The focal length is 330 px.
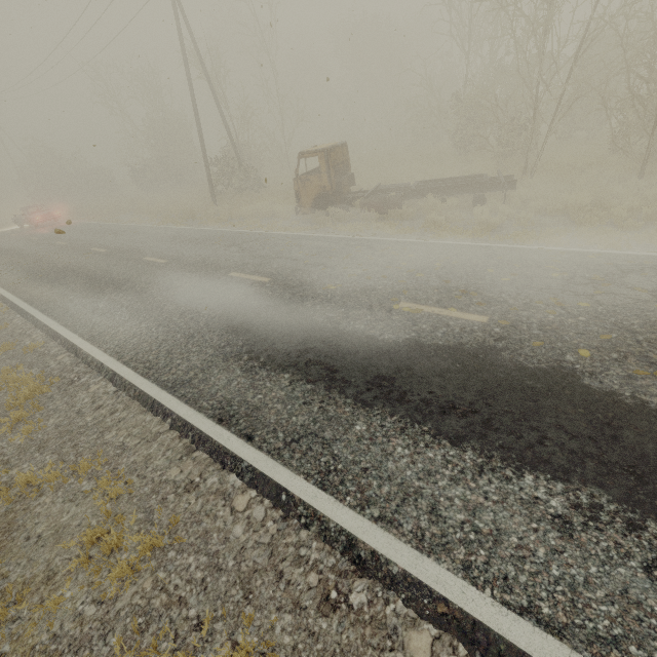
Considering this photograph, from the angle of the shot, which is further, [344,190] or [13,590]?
[344,190]

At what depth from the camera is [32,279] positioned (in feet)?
39.4

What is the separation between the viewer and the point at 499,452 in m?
3.28

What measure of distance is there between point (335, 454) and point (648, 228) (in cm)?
928

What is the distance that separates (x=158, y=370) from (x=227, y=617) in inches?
157

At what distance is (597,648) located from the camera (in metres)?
2.10

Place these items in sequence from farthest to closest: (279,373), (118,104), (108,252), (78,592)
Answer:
(118,104), (108,252), (279,373), (78,592)

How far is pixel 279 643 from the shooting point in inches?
98.6

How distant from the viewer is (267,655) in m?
2.46

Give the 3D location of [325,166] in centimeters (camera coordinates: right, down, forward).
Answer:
(-9, -589, 1197)

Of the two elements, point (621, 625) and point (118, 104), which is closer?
point (621, 625)

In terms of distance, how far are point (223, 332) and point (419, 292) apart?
3822 millimetres

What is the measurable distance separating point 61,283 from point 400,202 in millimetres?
11970

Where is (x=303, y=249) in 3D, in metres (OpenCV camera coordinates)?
(-0.75, -2.33, 9.73)

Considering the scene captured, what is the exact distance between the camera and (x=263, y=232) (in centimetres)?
1259

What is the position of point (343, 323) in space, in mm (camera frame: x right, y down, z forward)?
(261, -81, 5750)

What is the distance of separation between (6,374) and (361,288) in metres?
7.49

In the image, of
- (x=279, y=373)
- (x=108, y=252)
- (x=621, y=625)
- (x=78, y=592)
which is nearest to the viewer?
(x=621, y=625)

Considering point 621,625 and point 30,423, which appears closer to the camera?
point 621,625

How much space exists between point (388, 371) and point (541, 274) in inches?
153

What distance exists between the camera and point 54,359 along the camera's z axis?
6906 millimetres

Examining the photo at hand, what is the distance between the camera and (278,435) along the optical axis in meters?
3.99
